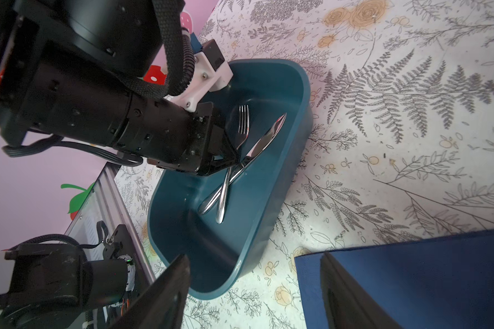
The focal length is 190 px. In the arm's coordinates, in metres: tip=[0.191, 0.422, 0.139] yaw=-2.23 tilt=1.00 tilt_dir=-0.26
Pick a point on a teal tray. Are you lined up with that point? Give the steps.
Teal tray: at (305, 83)
Going straight down, the gripper lands at: (311, 256)
Offset right in the picture ≈ 0.029 m, ignoring height (the point only appears left of the landing spot because of the viewpoint)
Offset up in the picture ≈ 0.142 m
Picture right, in the arm's axes = (cos(yaw), sin(yaw)) = (cos(-2.23), sin(-2.23)) = (-0.612, -0.790)
Picture up, in the arm's axes = (-sin(yaw), cos(yaw)) = (0.790, -0.612)
Move = offset right × picture right + offset up × picture up = 0.029 × (-0.612, -0.790) + 0.142 × (0.790, -0.612) = (0.094, -0.110) m
Goal = tip + move = (0.191, 0.422) + (0.094, -0.110) = (0.285, 0.312) m
Distance to move = √(0.094² + (-0.110)²) = 0.145 m
Lined up (within 0.02 m)? 0.145 ≥ 0.02, so no
